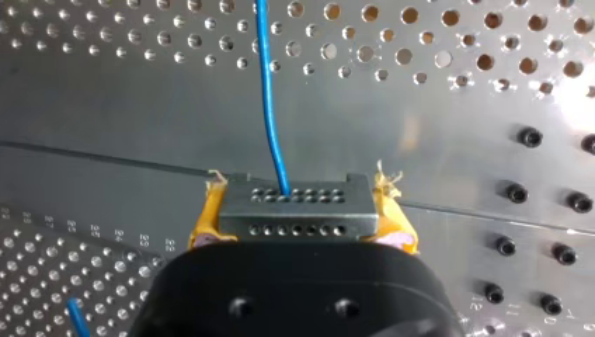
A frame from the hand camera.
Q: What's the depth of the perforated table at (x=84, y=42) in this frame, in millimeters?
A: 270 mm
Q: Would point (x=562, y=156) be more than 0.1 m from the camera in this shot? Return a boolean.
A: true
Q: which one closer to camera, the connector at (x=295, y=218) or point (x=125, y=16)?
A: the connector at (x=295, y=218)
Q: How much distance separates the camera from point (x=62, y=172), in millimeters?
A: 301 mm
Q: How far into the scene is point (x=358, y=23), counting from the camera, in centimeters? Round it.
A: 22 cm
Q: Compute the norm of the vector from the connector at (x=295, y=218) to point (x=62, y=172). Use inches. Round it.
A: 10 in
